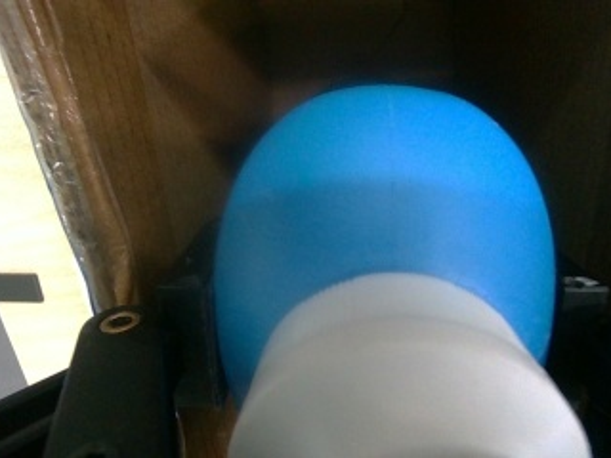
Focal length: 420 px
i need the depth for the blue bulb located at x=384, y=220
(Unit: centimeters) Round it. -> About 7 centimeters from the camera.
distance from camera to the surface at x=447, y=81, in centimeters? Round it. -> The depth is 20 centimeters.
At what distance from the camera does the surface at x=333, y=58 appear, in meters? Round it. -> Close to 0.20 meters.
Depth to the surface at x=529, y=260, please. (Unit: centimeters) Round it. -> Depth: 8 centimeters.
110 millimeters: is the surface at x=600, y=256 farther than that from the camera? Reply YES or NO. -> NO
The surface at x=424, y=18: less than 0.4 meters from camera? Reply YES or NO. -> YES
